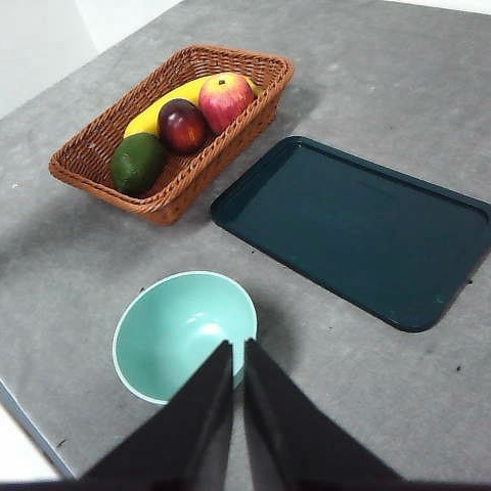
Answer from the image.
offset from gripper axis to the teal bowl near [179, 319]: 0.053 m to the left / 0.148 m down
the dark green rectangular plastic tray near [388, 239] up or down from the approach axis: down
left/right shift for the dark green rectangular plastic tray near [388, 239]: 0.148 m to the right
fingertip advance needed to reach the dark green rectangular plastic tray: 0.318 m
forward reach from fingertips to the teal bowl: 0.269 m
